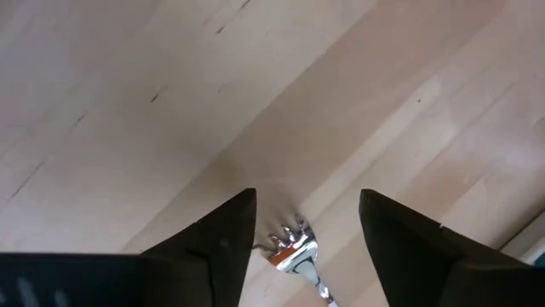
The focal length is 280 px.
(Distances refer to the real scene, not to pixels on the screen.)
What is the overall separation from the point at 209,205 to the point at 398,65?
0.346 ft

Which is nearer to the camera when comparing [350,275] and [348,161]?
[348,161]

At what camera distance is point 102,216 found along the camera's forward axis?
0.330 feet

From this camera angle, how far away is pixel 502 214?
0.21 meters

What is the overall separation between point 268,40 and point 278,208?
73 mm

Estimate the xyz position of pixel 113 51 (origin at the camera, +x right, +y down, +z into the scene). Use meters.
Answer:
(-0.049, -0.032, 0.084)

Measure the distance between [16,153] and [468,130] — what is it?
0.687 feet

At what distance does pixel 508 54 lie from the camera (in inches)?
5.93

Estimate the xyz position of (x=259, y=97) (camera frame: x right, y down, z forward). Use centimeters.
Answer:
(-0.6, -2.3, 10.7)

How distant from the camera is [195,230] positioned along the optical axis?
7.2 cm

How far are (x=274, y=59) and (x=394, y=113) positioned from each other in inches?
2.72

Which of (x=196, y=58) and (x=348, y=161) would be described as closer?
(x=196, y=58)

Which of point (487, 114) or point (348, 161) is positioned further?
point (487, 114)

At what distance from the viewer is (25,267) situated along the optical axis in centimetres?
3.5

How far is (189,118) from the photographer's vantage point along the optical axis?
0.10 m

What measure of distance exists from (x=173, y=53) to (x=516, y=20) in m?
0.17

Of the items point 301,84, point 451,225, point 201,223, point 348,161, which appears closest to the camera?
point 201,223

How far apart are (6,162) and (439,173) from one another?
200 mm

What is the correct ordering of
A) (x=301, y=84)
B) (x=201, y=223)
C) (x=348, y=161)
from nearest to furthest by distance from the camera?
(x=201, y=223)
(x=301, y=84)
(x=348, y=161)

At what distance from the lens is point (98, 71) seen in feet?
0.28

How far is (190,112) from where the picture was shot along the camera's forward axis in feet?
0.32

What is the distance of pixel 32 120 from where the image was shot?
8.2 cm

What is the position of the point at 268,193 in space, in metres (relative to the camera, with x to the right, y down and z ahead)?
(-0.003, 0.017, 0.124)
